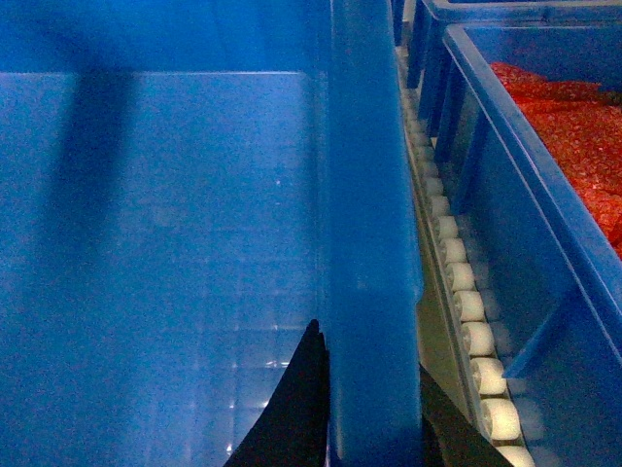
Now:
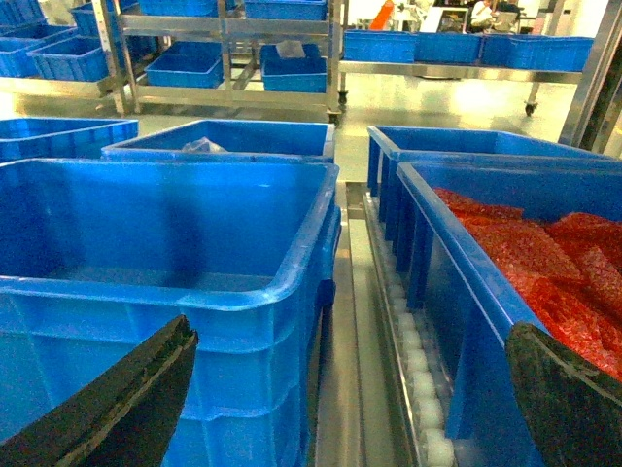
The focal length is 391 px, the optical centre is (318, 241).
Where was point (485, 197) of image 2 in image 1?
[552, 67]
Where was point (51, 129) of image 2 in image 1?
out of view
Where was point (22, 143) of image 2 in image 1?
out of view
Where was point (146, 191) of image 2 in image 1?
hidden
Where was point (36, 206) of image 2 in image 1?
out of view
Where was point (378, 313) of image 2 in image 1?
hidden
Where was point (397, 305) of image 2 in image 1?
[436, 207]
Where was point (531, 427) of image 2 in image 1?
on the gripper
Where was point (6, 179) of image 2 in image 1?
out of view
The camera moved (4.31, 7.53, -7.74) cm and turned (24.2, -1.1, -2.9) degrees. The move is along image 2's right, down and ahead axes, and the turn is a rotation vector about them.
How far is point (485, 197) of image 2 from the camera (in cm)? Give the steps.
In image 1: (552, 67)
Lens distortion: small
Without the rotation = (552, 67) rotated by (-24.2, 1.1, 2.9) degrees = (547, 253)
Shift in x = 547 - 485 = 62 px
Pixels from centre = 547 - 318 = 229 px
Depth = (focal length * move right - pixels from centre * move ahead) / shift = (391 * 4.31 - 229 * (-7.74)) / 62 = (1685.21 - (-1772.46)) / 62 = 3457.67 / 62 = 55.8 cm
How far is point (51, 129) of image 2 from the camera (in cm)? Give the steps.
In image 1: out of view, so can't triangulate
Depth ≈ 101.7 cm
